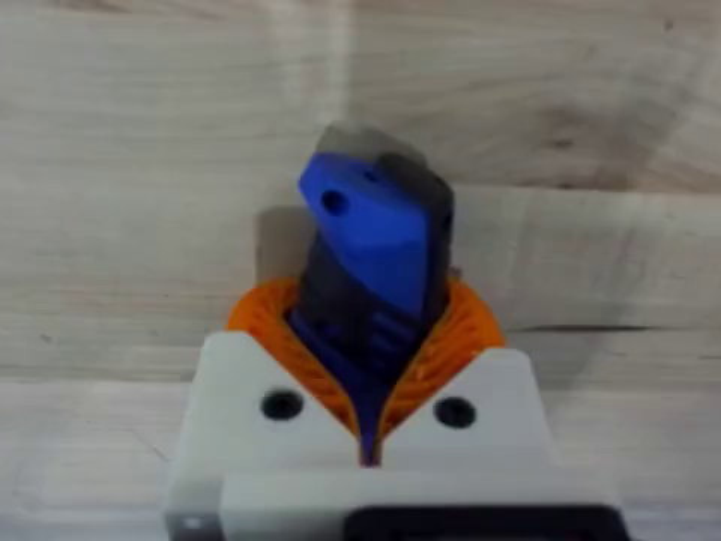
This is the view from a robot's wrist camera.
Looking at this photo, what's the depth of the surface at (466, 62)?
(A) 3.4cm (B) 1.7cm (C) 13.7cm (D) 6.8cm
C

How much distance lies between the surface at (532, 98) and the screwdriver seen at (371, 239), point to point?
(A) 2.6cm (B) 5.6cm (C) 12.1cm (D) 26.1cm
B

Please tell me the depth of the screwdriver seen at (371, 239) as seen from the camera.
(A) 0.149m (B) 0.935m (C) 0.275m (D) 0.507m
A

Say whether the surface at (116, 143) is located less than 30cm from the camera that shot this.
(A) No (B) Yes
B

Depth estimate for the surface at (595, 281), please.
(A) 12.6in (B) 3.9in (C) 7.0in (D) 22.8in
C

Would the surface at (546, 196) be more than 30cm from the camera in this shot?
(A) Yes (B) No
B

